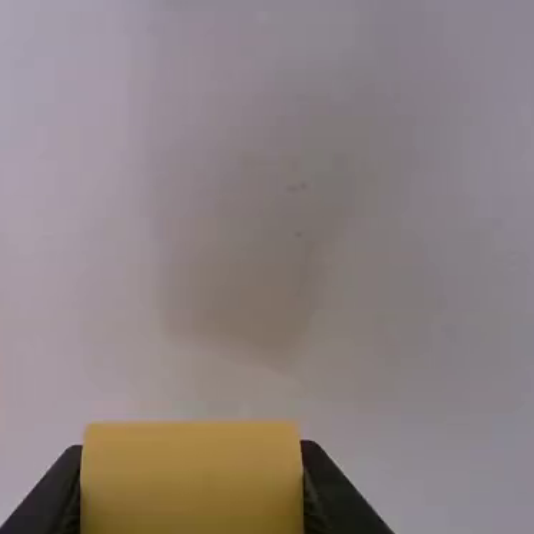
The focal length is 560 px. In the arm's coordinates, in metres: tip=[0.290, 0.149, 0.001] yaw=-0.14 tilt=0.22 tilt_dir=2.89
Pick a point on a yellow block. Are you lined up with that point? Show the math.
Yellow block: at (192, 513)
Going straight down, the gripper lands at: (200, 475)
Error right in the image ~ 0.003 m
Error up in the image ~ 0.010 m, ignoring height (the point only appears below the landing spot because of the viewpoint)
Image right, in the arm's axes = (cos(yaw), sin(yaw)) = (cos(-0.14), sin(-0.14)) = (0.990, -0.140)
Image up, in the arm's axes = (-sin(yaw), cos(yaw)) = (0.140, 0.990)
Move = error right * image right + error up * image up = 0.003 * (0.990, -0.140) + 0.010 * (0.140, 0.990) = (0.004, 0.009) m
Goal = tip + move = (0.290, 0.149) + (0.004, 0.009) = (0.294, 0.158) m
Length of the move = sqrt(0.004**2 + 0.009**2) = 0.010 m
Lined up (within 0.02 m)? 0.010 < 0.02, so yes
